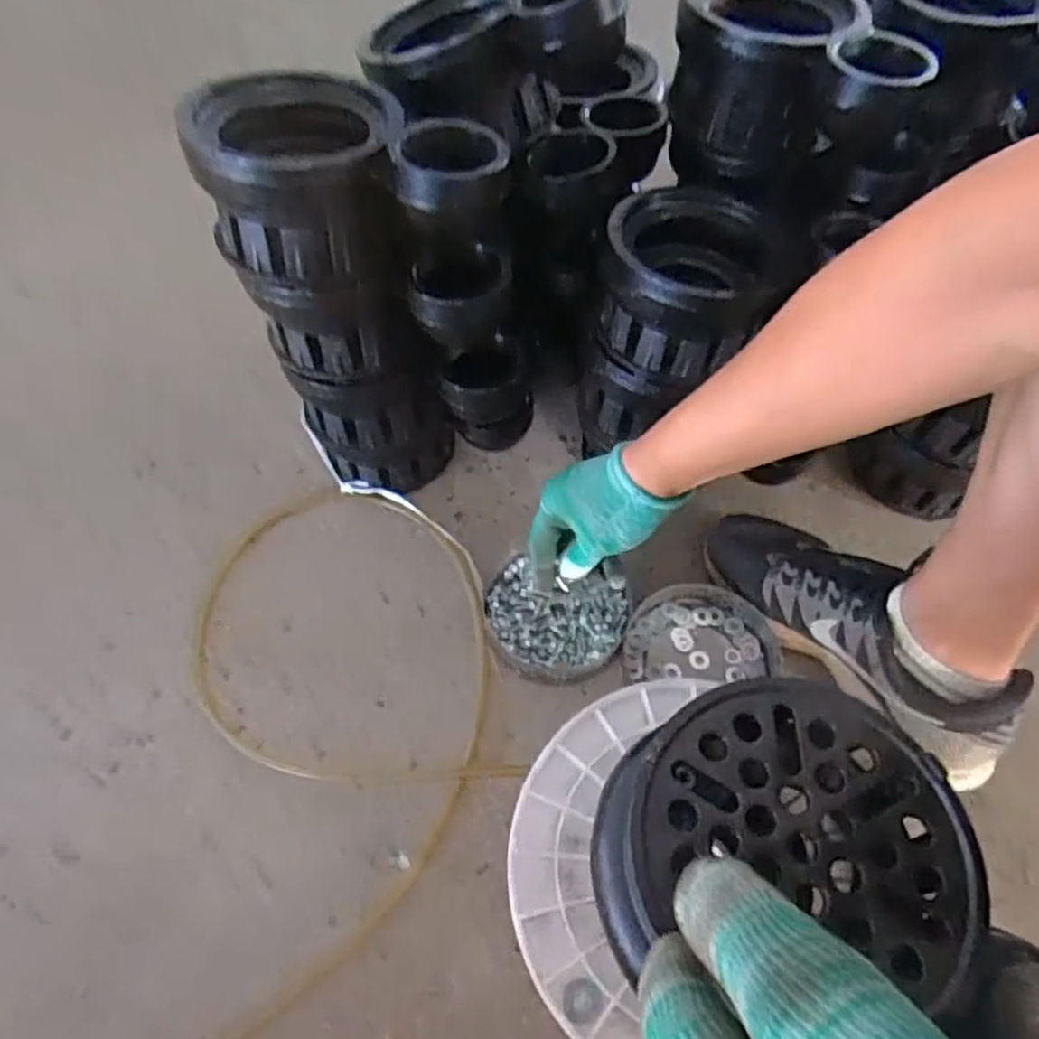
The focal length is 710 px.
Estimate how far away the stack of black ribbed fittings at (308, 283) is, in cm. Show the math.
Edge pixels: (282, 71), (348, 479)
Physical size ≈ 36.1 cm
Apparent size = √((348 - 282)² + (479 - 71)²) = 413 px
Distance = focal length · physical size / apparent size = 710 · 36.1 / 413 = 62.1 cm
